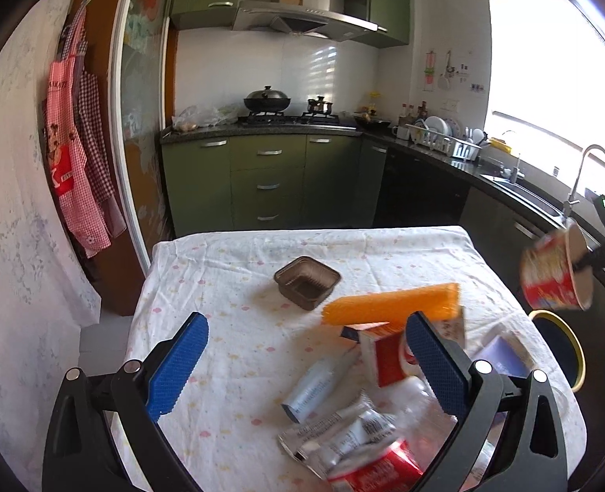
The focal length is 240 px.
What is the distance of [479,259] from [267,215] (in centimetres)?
131.4

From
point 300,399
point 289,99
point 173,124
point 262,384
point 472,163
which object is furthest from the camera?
point 289,99

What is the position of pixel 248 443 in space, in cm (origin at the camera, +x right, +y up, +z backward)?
(-4.6, -16.8, -15.2)

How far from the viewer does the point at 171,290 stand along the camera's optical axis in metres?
0.291

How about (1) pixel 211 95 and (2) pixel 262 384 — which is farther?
(1) pixel 211 95

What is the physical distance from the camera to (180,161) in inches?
47.20

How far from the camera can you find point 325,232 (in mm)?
402

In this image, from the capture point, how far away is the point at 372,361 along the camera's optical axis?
0.191 m

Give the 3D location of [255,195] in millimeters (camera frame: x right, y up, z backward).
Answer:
(-292, 312, -1459)

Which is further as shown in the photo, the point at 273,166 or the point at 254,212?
the point at 254,212

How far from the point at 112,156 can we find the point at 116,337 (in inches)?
33.06

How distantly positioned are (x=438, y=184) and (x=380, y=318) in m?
1.013

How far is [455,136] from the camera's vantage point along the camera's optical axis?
127.2 cm

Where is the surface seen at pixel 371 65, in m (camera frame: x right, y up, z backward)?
(0.608, 1.600, -1.641)

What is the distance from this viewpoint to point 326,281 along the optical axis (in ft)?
0.998

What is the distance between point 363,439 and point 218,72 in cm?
197.6

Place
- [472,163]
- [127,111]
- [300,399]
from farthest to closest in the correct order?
[472,163]
[127,111]
[300,399]

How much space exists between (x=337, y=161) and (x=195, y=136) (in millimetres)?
899

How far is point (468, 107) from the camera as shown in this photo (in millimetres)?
1114

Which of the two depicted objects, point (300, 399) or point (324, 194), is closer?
point (300, 399)

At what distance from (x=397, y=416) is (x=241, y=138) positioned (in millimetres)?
1402

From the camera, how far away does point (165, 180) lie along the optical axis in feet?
4.001

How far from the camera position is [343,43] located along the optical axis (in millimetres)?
1473
